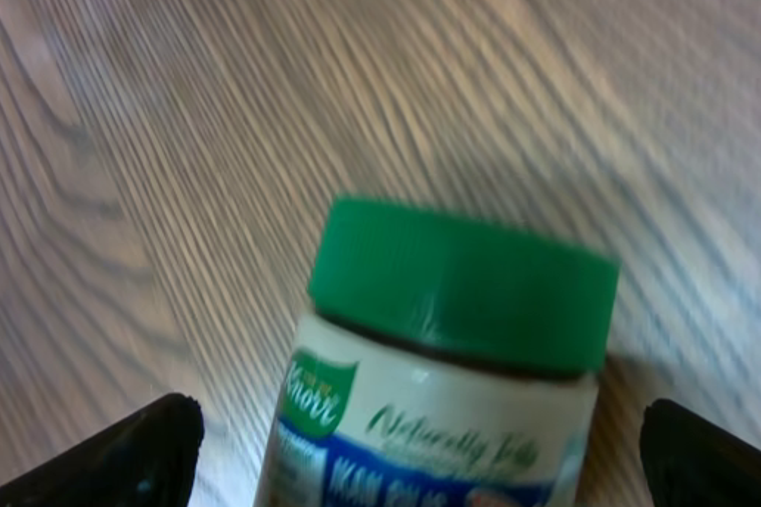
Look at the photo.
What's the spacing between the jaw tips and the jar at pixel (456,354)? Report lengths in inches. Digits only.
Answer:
0.8
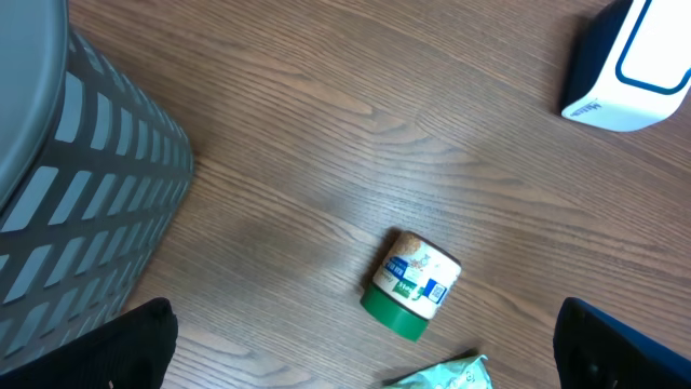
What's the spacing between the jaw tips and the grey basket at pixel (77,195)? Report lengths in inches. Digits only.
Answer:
5.3
